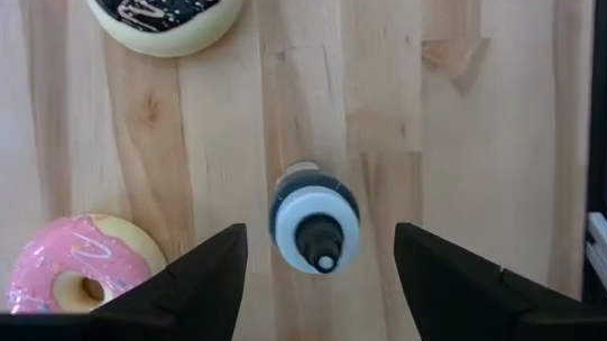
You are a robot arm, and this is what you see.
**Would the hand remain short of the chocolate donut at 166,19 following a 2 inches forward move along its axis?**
yes

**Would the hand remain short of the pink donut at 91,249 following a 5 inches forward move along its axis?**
no

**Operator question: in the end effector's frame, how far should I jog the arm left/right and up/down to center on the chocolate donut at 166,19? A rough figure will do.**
7 centimeters to the left, then 6 centimeters up

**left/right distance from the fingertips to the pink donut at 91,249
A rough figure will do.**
11 centimeters to the left

